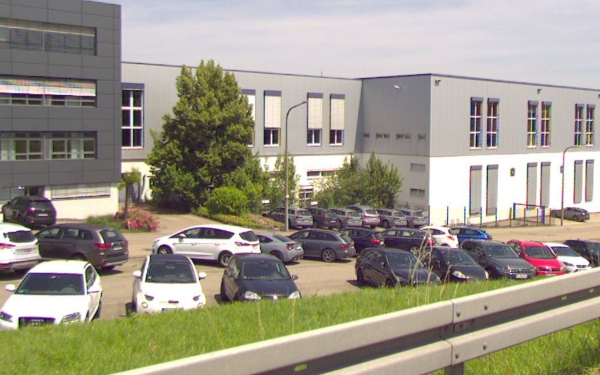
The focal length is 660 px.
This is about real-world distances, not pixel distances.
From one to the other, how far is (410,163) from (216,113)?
24.7m

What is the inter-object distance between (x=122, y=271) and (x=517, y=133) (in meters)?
58.0

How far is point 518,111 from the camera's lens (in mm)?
73156

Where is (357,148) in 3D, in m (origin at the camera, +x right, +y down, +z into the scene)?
(6.37, -4.12, 71.46)

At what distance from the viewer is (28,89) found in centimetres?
4092

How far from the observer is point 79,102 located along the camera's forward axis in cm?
4292

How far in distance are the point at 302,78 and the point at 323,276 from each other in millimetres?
41884

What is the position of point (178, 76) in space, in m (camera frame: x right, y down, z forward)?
(-9.37, -8.34, 51.52)

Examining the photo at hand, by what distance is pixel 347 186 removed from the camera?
5619cm

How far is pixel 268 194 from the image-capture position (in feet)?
170

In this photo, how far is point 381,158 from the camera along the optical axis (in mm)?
69580

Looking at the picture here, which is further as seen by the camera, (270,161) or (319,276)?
(270,161)

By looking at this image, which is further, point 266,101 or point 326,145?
point 326,145

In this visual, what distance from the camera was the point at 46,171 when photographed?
137ft

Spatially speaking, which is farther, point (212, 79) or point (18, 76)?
point (212, 79)

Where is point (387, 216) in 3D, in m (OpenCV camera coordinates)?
(7.26, 2.28, 53.97)

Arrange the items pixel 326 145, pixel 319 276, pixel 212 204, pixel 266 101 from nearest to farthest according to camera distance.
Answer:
pixel 319 276
pixel 212 204
pixel 266 101
pixel 326 145

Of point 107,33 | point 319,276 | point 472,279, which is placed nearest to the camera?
point 472,279

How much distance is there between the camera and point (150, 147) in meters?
56.5

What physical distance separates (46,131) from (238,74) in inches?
906

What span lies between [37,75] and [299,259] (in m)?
21.1

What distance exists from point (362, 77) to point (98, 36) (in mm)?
34356

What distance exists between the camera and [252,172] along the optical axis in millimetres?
52266
